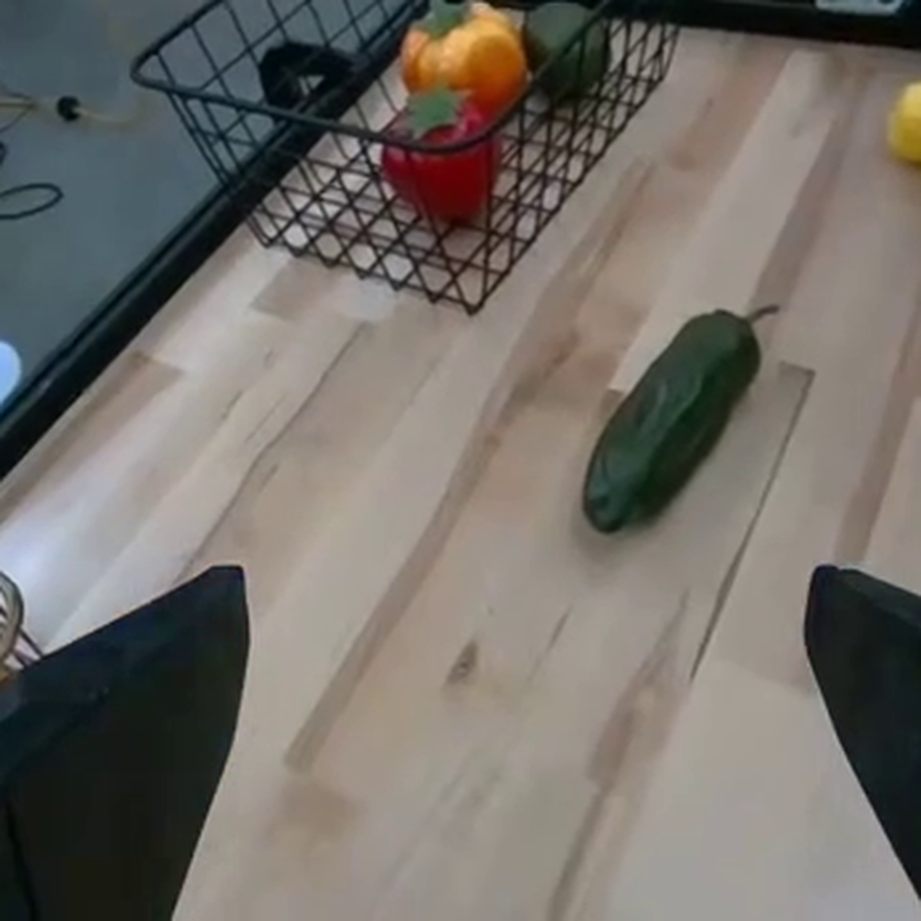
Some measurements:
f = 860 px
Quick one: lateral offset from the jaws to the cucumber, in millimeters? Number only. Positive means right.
82
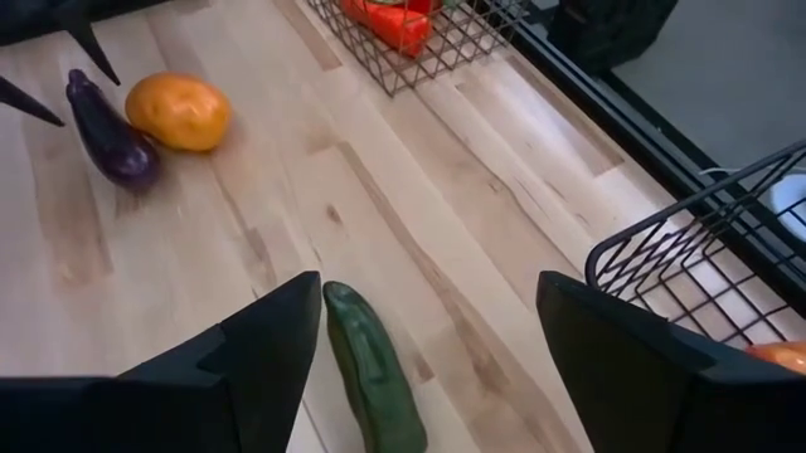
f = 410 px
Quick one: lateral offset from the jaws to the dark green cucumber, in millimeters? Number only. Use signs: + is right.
-29
